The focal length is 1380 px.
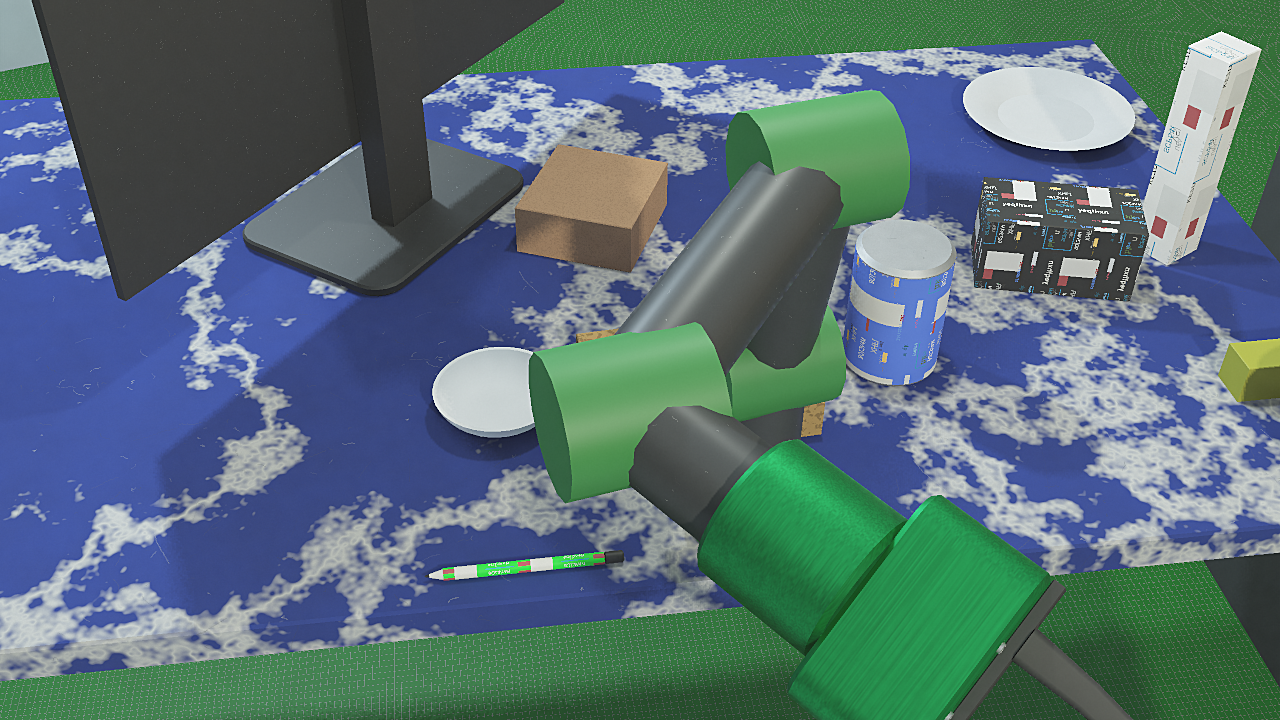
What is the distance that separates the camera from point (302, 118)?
109.6 cm

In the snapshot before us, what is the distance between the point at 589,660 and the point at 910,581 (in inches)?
50.33

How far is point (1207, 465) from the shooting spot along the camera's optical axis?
1.001 m

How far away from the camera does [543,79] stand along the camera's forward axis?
4.721ft

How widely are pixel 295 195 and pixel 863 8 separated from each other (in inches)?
89.90

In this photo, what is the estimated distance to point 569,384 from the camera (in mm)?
592

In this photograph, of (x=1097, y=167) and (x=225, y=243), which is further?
(x=1097, y=167)

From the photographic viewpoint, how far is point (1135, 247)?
111.7 centimetres

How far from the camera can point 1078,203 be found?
114.2cm

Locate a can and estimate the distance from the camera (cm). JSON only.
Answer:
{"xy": [897, 301], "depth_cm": 101.0}

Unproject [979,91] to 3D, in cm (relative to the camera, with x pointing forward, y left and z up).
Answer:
(140.0, -34.5, 27.2)

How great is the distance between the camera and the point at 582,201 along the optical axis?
3.865 feet

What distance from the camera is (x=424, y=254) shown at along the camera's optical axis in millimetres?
1178

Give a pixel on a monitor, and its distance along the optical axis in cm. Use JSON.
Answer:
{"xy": [270, 117], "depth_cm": 106.3}

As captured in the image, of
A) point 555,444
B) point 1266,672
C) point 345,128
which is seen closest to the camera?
point 555,444

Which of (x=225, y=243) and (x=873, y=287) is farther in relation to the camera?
(x=225, y=243)

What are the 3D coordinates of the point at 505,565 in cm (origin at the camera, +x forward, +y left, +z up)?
(91.0, 8.9, -13.6)

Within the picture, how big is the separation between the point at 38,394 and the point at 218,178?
215mm

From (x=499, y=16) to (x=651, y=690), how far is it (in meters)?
0.881
